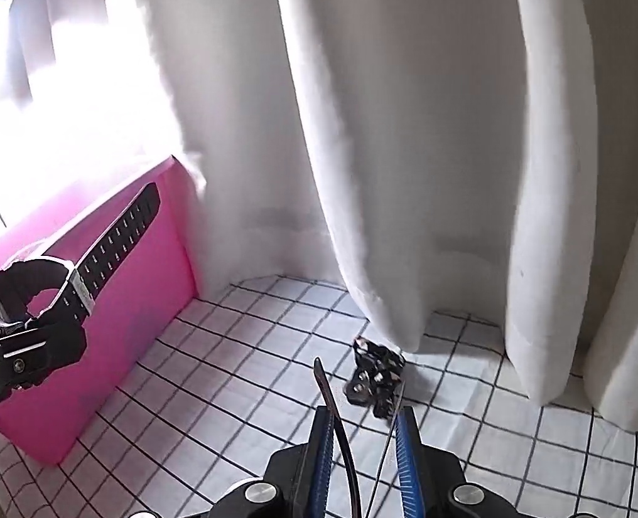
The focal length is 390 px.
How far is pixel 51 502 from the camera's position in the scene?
0.26 metres

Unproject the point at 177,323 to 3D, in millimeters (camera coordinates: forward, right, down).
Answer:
(457, -178, 74)

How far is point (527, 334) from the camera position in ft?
0.82

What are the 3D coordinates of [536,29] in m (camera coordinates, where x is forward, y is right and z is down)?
(0.150, 0.103, -0.125)

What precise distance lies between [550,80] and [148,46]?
0.34 meters

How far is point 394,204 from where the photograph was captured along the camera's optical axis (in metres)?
0.29

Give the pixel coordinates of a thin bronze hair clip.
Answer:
[345, 455]

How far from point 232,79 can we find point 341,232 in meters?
0.21

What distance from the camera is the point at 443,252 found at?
0.36 metres

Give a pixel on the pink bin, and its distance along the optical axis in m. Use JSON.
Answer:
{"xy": [109, 305], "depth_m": 0.363}

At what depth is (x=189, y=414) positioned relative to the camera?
33.5cm

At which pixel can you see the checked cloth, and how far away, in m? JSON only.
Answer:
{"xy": [611, 500], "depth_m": 0.181}

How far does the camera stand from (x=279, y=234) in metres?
0.47

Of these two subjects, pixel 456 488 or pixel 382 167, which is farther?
pixel 382 167

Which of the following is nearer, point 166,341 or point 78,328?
point 78,328

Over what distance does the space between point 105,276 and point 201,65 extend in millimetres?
260

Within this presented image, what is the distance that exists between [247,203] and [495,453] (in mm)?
367

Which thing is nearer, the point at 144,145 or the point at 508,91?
the point at 508,91

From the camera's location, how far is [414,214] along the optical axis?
12.39 inches

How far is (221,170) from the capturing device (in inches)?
15.87
